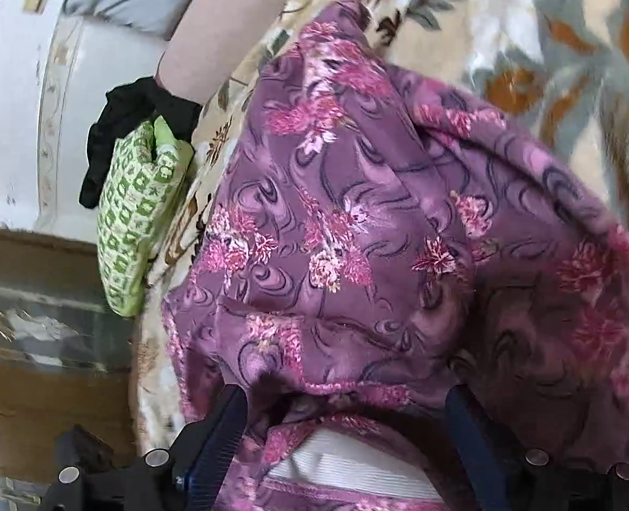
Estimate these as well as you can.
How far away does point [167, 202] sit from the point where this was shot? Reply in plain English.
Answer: Maybe 26.1 inches.
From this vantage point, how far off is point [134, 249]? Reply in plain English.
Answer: That's 27.9 inches.
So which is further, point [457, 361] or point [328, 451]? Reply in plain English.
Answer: That would be point [328, 451].
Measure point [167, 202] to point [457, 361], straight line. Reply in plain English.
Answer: 26.7 inches or so.
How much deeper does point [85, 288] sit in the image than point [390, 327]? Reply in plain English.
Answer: Depth difference is 40.9 inches.
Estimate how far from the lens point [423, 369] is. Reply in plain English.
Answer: Close to 4.4 inches.
